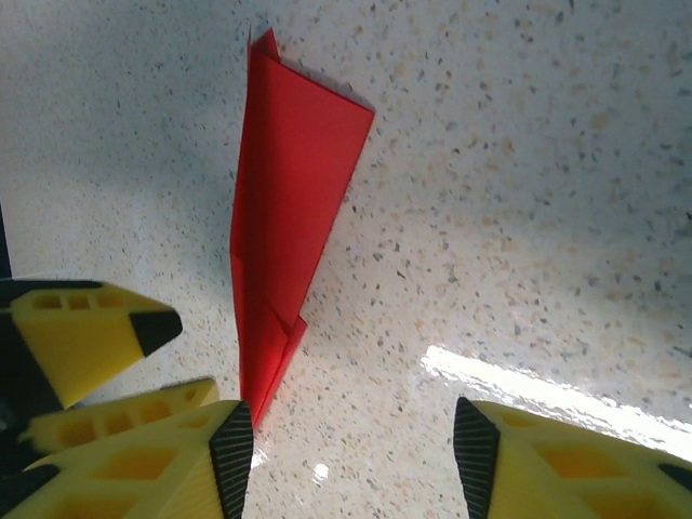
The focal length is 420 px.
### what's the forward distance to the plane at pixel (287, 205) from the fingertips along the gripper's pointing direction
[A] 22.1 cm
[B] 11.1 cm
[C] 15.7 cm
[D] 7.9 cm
[B]

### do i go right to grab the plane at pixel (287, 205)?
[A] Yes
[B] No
[B]

